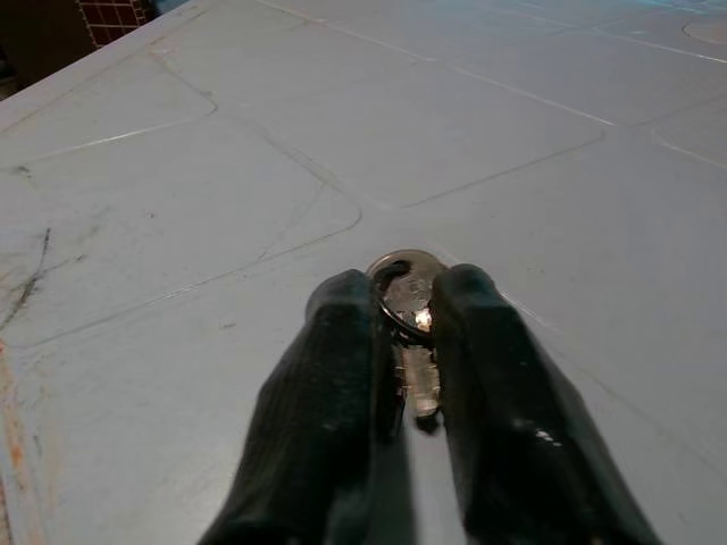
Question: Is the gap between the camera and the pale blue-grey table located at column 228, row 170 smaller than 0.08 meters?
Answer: Nope

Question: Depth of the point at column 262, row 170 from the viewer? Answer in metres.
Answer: Somewhere near 0.168 meters.

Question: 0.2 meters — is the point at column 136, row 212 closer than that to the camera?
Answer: Yep

